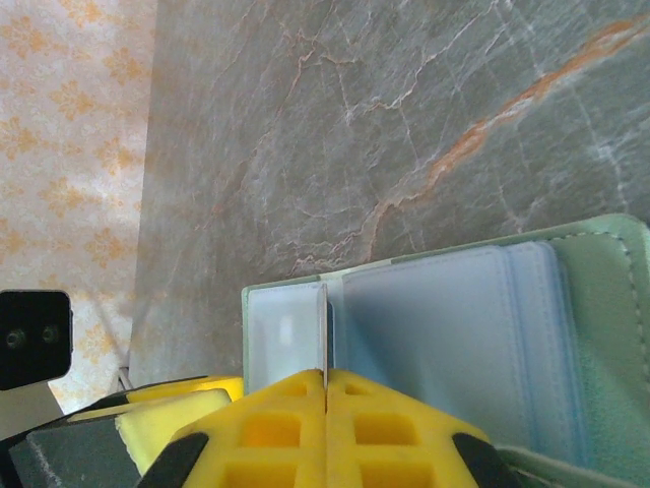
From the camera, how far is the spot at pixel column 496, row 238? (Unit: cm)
Approximately 9.1 cm.
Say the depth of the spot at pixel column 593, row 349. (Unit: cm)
Approximately 6.9 cm.
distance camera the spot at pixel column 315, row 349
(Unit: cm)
Approximately 13.2 cm.
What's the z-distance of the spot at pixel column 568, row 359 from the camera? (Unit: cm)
Approximately 7.0 cm.
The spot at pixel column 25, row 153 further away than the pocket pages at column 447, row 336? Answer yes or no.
Yes.
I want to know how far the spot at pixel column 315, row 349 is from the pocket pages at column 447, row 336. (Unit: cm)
Approximately 5.5 cm.
